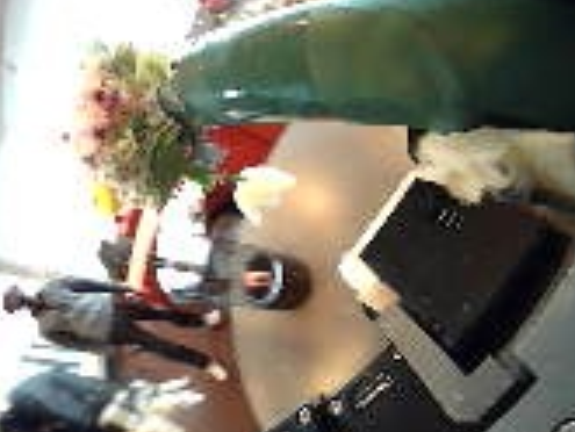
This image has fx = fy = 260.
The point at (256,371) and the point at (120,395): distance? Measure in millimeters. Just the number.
410
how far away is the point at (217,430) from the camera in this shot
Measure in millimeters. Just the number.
1747
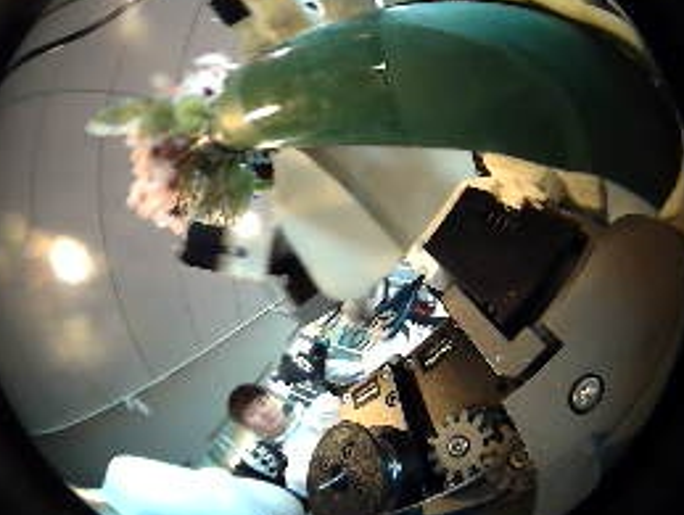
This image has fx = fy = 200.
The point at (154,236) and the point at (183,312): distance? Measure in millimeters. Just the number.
685
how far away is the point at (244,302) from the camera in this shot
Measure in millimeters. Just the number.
2066
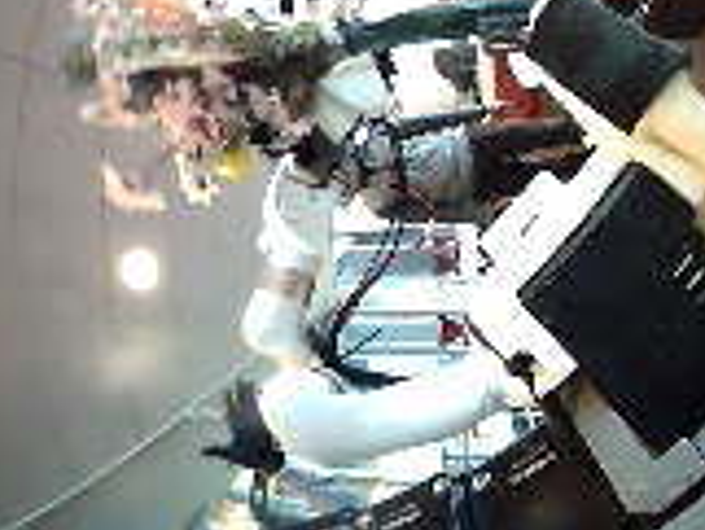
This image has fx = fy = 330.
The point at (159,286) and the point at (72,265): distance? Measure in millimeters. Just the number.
694
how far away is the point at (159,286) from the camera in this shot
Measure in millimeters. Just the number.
2149
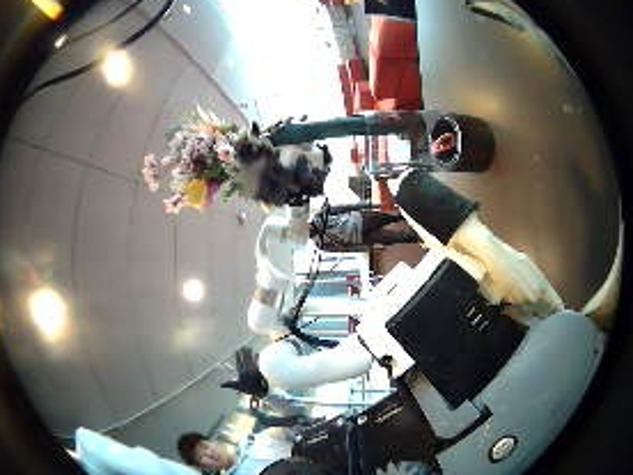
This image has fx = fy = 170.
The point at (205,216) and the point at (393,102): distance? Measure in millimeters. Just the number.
2688
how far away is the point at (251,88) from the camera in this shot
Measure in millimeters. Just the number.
3503
